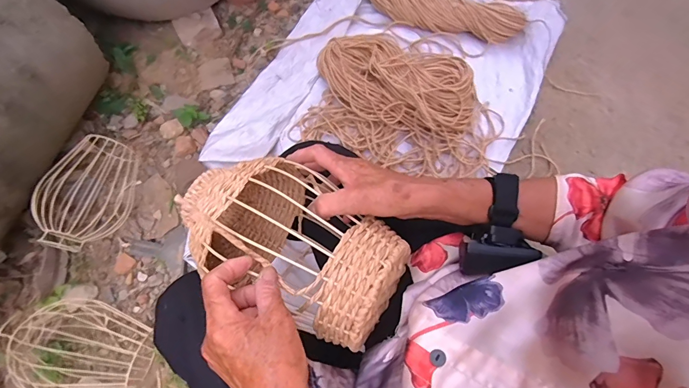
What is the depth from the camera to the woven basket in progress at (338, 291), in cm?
40.2
